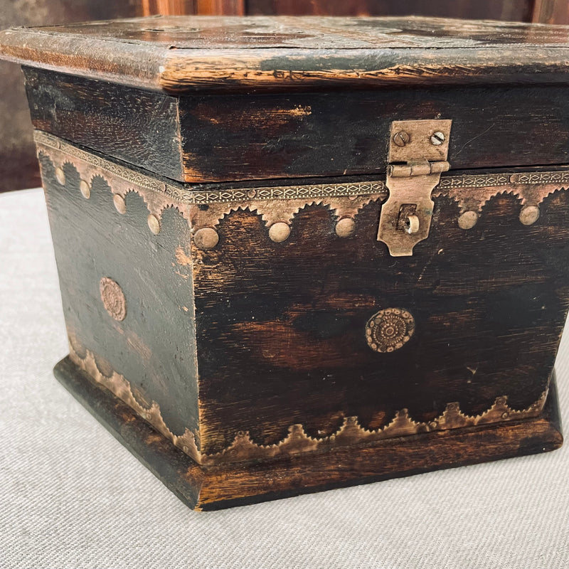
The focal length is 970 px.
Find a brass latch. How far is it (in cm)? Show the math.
Pixel: (412, 182)
Edges: (396, 256), (426, 121)
Apparent size = sqrt((426 - 396)^2 + (256 - 121)^2) = 138 px
Real size ≈ 5.2 cm
Depth = focal length * real size / apparent size = 970 * 5.2 / 138 = 36.6 cm
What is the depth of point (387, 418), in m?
0.417
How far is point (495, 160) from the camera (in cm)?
37.3
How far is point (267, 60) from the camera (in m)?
0.327
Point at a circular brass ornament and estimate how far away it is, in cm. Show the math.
Pixel: (389, 329)
Edges: (368, 342), (412, 316)
Apparent size = sqrt((412 - 368)^2 + (342 - 316)^2) = 51 px
Real size ≈ 2.1 cm
Depth = focal length * real size / apparent size = 970 * 2.1 / 51 = 39.9 cm
